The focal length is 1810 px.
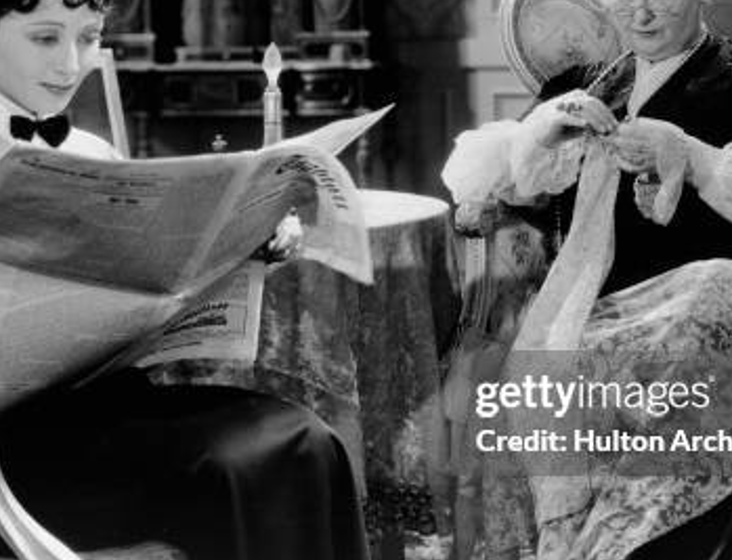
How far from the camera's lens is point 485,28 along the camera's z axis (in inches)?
275

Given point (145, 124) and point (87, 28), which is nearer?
point (87, 28)

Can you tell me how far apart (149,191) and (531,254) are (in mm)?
1063

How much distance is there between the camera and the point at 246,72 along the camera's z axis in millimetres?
7043

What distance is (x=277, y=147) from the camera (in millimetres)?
1744

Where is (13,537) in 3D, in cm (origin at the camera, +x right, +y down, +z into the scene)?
(-36, 26, 183)

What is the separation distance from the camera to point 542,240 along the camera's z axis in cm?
266

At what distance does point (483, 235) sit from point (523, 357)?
12.6 inches

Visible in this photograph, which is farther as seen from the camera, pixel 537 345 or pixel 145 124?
pixel 145 124

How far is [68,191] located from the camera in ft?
5.44

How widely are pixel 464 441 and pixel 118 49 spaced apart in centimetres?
471

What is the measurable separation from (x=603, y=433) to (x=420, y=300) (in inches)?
34.9

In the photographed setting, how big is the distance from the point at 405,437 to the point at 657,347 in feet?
3.14

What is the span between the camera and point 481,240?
269 centimetres

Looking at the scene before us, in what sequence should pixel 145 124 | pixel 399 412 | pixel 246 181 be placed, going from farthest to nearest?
pixel 145 124 > pixel 399 412 > pixel 246 181

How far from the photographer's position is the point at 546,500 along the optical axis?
2298 mm

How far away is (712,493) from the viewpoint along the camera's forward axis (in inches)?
85.6

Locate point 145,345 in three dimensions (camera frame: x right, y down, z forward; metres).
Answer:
(-0.23, 0.07, 1.92)

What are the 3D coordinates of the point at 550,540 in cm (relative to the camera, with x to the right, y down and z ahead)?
(23, 33, 229)

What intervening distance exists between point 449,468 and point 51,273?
1333 millimetres

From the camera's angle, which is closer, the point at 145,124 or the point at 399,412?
the point at 399,412

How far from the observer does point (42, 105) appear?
6.59 feet

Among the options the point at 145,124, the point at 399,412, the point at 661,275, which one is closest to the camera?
the point at 661,275
